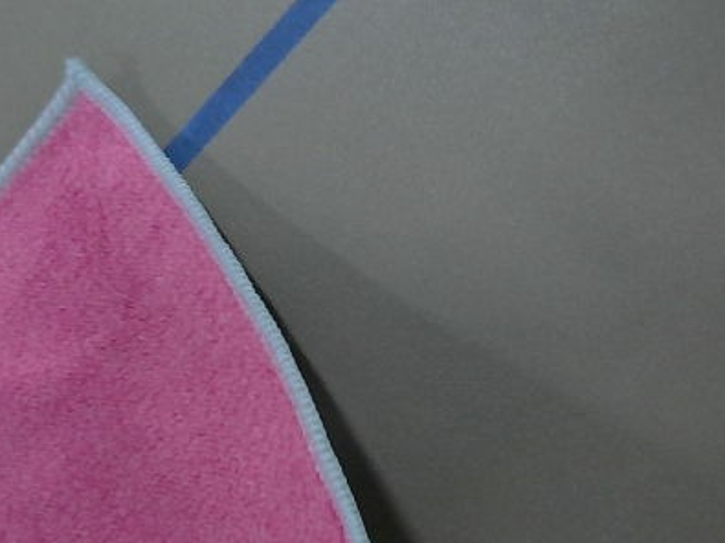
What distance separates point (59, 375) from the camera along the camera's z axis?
0.881ft

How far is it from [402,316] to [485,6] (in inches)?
3.56

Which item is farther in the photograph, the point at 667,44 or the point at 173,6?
the point at 173,6

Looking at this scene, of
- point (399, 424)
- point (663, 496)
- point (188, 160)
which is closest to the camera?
point (663, 496)

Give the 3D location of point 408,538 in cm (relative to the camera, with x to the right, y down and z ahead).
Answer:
(1.3, 7.4, 23.0)

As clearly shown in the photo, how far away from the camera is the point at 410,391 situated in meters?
0.24

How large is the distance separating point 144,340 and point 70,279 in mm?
34

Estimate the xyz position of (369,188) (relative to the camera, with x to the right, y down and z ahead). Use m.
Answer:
(0.002, -0.024, 0.248)

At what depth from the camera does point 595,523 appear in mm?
215

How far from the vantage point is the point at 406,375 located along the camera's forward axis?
0.24 metres

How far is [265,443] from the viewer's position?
242 mm

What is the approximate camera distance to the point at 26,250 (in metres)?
0.28

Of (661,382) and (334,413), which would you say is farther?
(334,413)

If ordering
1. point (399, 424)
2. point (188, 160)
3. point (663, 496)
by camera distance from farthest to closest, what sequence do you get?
1. point (188, 160)
2. point (399, 424)
3. point (663, 496)

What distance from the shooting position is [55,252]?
0.904 ft

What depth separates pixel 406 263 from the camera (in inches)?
9.51

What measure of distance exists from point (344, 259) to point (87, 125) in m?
0.10

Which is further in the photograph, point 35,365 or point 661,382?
point 35,365

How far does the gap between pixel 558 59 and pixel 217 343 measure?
0.13 meters

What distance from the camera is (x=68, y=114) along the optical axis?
0.28 metres

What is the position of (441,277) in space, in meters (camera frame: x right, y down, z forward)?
(0.022, 0.002, 0.237)

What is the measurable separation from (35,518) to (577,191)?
0.19m
